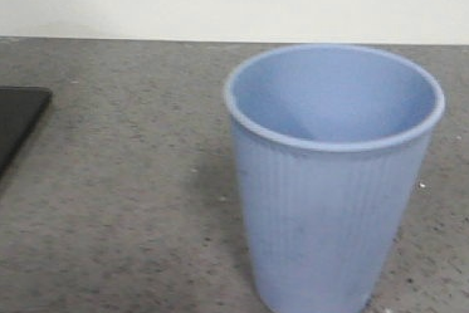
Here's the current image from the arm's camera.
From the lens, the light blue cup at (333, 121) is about 27.0 centimetres away.
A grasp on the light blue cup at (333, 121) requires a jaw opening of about 6.7 centimetres.
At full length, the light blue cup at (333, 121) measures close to 11.4 centimetres.
